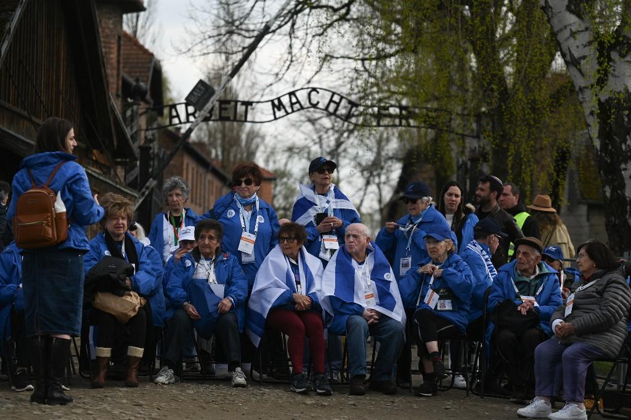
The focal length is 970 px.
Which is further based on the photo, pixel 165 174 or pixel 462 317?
pixel 165 174

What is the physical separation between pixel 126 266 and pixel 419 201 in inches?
123

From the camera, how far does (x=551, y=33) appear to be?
16062mm

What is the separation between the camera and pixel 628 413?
8688mm

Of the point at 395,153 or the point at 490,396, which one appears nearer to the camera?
the point at 490,396

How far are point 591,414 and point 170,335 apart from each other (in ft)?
13.0

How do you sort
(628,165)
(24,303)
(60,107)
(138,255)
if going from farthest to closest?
(60,107) > (628,165) > (138,255) > (24,303)

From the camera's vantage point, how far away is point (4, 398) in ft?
25.4

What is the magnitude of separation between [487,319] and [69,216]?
4.20 metres

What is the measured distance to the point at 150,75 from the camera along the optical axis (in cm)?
3744

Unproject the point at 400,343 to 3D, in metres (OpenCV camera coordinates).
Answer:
(0.82, 1.29, 9.37)

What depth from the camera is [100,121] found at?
20.5 metres

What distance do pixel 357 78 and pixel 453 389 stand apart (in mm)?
10627

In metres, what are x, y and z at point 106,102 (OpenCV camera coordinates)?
(-4.29, -2.20, 19.81)

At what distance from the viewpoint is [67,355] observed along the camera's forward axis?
7.58 metres

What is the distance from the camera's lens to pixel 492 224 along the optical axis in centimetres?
1016

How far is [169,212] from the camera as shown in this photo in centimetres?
1051

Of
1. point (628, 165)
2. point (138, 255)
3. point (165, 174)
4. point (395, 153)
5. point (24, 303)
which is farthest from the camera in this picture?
point (165, 174)

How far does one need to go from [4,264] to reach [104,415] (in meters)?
2.30

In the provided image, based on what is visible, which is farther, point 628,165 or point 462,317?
point 628,165

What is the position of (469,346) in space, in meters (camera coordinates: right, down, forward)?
(1.60, 1.41, 10.02)

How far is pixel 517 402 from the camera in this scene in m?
9.10

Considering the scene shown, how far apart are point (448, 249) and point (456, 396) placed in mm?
1438
